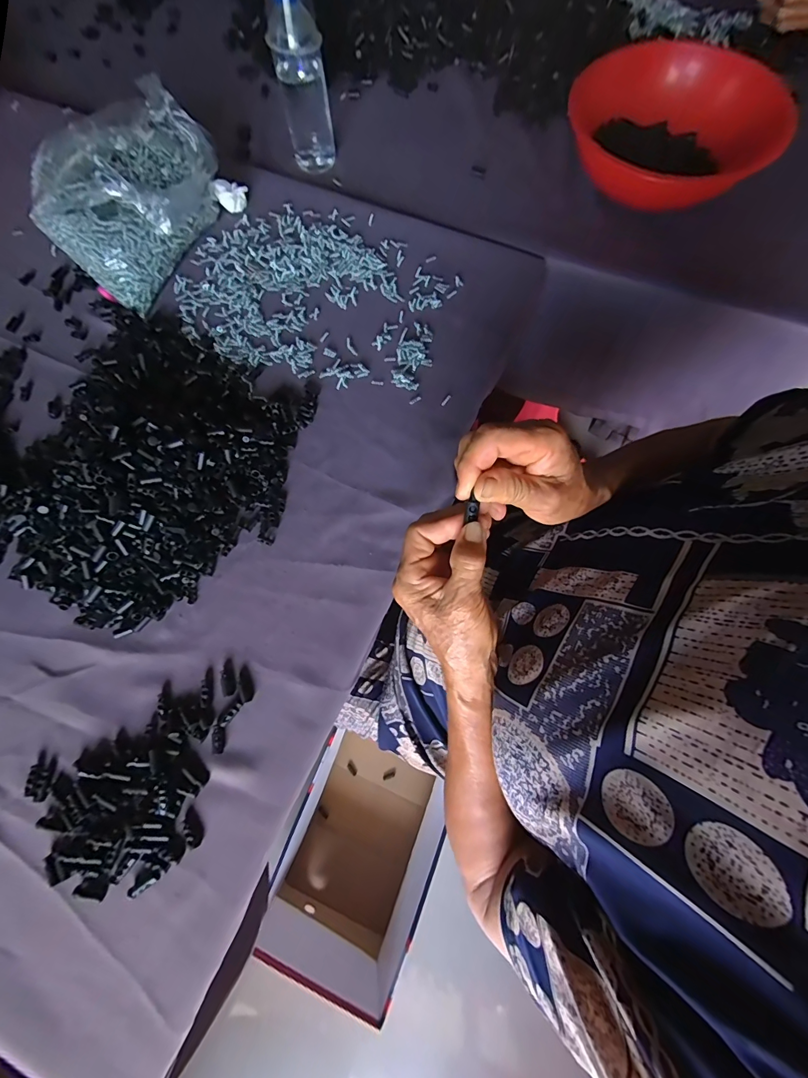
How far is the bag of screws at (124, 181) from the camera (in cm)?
46.7
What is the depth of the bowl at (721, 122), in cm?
48.6
